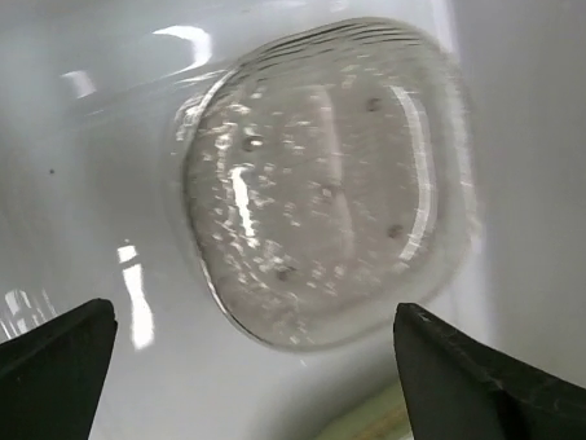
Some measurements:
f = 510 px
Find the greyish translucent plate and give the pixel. column 325, row 180
